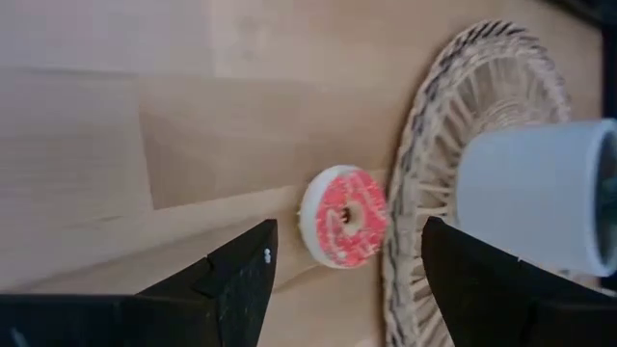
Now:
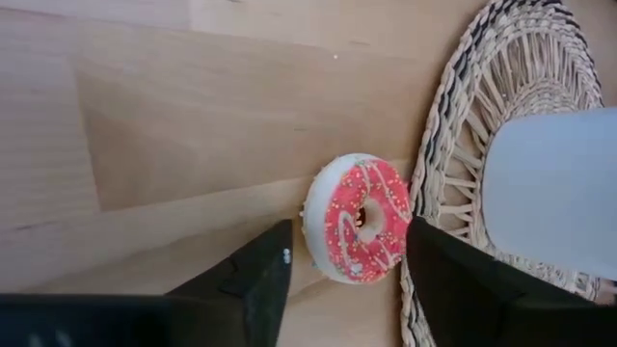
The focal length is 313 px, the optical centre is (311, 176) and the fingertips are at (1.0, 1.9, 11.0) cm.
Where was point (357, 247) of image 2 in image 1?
[342, 238]
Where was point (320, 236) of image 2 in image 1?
[313, 229]
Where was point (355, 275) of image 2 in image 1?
[340, 260]
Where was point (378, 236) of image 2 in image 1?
[360, 230]
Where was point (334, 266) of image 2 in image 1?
[323, 252]
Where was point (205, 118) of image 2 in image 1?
[224, 140]
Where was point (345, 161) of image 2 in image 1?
[332, 171]
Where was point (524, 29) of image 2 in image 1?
[491, 56]
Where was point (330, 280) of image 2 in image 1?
[321, 265]
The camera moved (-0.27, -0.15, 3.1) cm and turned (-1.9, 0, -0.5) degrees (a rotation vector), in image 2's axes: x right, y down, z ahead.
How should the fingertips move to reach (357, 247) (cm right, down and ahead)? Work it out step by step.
In image 1: (342, 238)
Lens distortion: small
Without the rotation = (342, 238) rotated by (1.9, 0, 0.5) degrees = (341, 228)
Parallax in y = 228 - 247 = -19 px
Pixels from centre = 228 - 176 = 52 px
Depth = (focal length * move down - pixels from centre * move ahead) / parallax = (313 * (-0.15) - 52 * 3.1) / (-19) = (-46.95 - 161.2) / (-19) = -208.15 / (-19) = 11.0 cm
Right of the camera = (x - centre x) * depth / focal length = (357 - 311) * 11.0 / 313 = 1.6 cm
Down from the camera = (y - centre y) * depth / focal length = (247 - 176) * 11.0 / 313 = 2.5 cm
From the fingertips = (right, down, depth) - fingertips = (1.6, 2.5, 11.0) - (1.0, 1.9, 11.0) = (0.6, 0.6, 0.0) cm
Between the fingers? yes
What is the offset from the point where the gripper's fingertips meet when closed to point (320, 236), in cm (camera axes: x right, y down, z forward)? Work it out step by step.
In image 1: (313, 229)
Lens distortion: small
Without the rotation = (313, 229) rotated by (1.9, 0, 0.5) degrees = (313, 218)
Parallax in y = 218 - 236 = -18 px
Pixels from centre = 218 - 176 = 42 px
Depth = (focal length * move down - pixels from centre * move ahead) / parallax = (313 * (-0.15) - 42 * 3.1) / (-18) = (-46.95 - 130.2) / (-18) = -177.15 / (-18) = 9.8 cm
Right of the camera = (x - centre x) * depth / focal length = (320 - 311) * 9.8 / 313 = 0.3 cm
Down from the camera = (y - centre y) * depth / focal length = (236 - 176) * 9.8 / 313 = 1.9 cm
From the fingertips = (right, down, depth) - fingertips = (0.3, 1.9, 9.8) - (1.0, 1.9, 11.0) = (-0.7, 0.0, -1.2) cm
Between the fingers? yes
